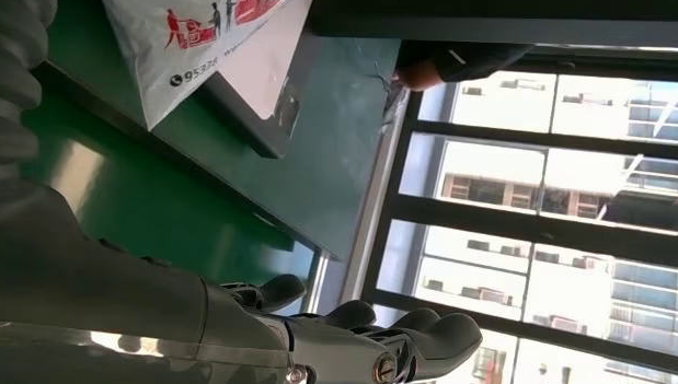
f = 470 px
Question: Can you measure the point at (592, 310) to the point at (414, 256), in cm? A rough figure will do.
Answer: 116cm

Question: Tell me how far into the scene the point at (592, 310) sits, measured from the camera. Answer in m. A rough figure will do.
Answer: 2.84m

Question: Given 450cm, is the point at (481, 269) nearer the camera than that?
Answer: Yep

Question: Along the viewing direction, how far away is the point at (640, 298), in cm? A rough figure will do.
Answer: 277cm

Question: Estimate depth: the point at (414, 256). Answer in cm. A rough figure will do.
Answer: 329cm

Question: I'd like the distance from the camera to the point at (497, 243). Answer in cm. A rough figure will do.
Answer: 316cm

